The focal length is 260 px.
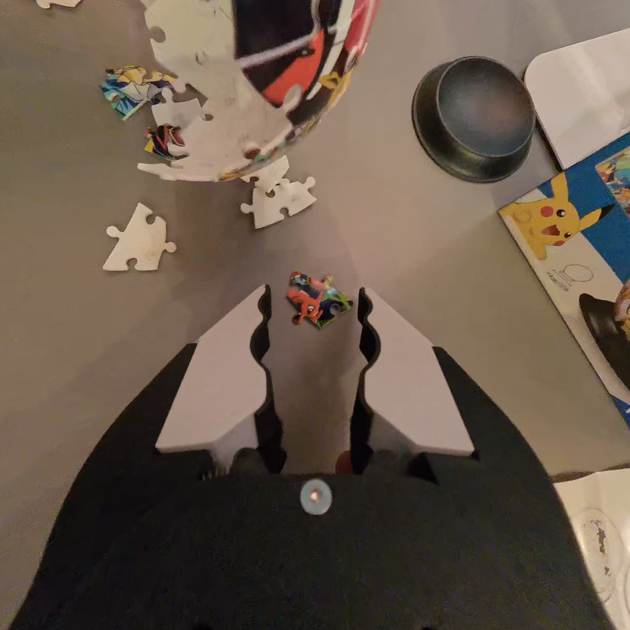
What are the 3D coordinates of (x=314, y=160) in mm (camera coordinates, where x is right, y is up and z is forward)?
(-1, 98, 167)

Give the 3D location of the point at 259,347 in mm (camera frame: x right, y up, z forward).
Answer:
(-21, -12, 101)

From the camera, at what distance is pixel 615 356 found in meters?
0.162

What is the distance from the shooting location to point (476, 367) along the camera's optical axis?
0.168 m

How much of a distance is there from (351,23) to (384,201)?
0.403 ft

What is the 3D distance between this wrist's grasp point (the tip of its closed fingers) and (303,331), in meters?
0.026

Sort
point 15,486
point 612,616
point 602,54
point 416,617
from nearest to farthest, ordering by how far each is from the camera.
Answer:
point 416,617 → point 15,486 → point 612,616 → point 602,54

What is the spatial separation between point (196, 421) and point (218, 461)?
11mm

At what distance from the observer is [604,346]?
0.165 meters

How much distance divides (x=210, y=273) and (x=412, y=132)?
16.4cm

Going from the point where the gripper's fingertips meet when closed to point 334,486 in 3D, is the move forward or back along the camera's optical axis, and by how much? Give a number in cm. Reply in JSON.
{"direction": "back", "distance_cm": 10.1}

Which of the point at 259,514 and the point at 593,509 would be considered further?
the point at 593,509

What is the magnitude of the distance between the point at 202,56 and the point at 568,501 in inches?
12.22

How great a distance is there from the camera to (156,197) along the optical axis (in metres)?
0.150

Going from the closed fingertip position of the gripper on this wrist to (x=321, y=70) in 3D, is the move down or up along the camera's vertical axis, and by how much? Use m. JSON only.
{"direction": "up", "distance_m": 0.040}

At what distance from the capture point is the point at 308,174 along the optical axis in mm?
166

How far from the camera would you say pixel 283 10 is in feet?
0.151

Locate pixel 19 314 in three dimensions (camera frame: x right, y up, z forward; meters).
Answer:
(-0.150, 0.000, 0.134)

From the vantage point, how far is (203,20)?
0.116 metres

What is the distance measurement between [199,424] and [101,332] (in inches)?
4.42

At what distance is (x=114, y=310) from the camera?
14.1 cm

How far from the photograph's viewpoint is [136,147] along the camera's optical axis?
0.152 meters

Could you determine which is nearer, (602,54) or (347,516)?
(347,516)

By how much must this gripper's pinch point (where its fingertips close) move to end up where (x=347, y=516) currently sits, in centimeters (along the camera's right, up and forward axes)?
(0.5, -5.1, -10.5)

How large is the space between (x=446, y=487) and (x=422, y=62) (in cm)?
25.6

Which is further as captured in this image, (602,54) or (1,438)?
(602,54)

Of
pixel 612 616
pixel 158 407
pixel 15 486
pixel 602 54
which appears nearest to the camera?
pixel 158 407
